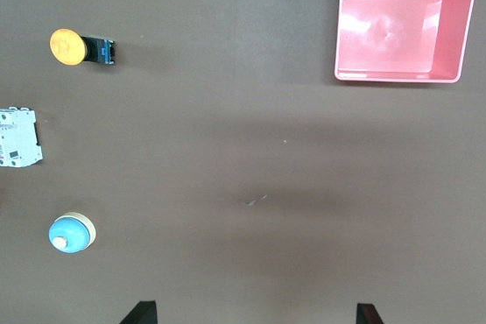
Q1. Give the pixel coordinates of a pink-red box.
A1. 403,29

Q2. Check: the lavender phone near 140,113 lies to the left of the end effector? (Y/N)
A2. Can't see any lavender phone

